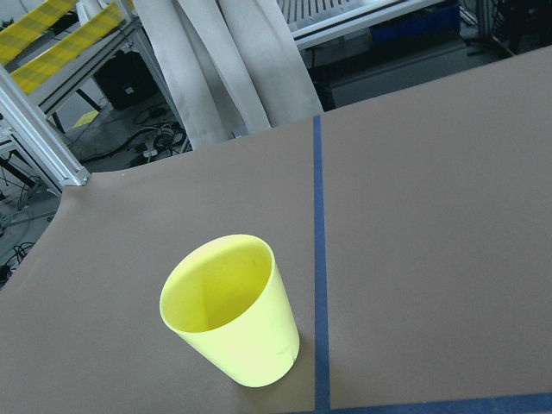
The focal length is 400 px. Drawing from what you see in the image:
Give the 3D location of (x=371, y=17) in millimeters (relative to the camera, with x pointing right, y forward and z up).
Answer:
(243, 1027, 491)

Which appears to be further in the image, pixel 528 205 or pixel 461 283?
pixel 528 205

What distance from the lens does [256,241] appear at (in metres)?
0.26

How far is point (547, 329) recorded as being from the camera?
0.24 metres

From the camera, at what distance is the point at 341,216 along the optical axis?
1.264 feet

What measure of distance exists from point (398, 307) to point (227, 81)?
860 mm

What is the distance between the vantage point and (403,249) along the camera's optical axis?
12.96 inches

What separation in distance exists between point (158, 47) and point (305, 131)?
644 mm

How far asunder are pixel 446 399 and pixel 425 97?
373 millimetres

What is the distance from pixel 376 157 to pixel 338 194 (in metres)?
0.07

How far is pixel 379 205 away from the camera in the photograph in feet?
1.24

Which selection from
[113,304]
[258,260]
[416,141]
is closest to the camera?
[258,260]

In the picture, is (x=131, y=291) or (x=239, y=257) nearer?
(x=239, y=257)

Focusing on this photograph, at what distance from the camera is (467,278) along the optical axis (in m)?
0.29

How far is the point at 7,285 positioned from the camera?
49.4 cm

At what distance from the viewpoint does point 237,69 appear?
1.01 meters

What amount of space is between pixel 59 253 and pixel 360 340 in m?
0.41

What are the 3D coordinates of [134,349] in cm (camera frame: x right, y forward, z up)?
(-12.2, 34.5, -12.1)

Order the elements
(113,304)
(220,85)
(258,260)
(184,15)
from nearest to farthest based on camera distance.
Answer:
1. (258,260)
2. (113,304)
3. (184,15)
4. (220,85)

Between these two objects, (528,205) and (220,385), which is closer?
(220,385)

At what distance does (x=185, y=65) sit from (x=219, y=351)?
0.93m

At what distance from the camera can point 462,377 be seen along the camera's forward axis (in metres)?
0.24

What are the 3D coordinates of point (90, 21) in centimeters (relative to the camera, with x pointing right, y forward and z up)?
(-87.4, 187.7, 88.4)
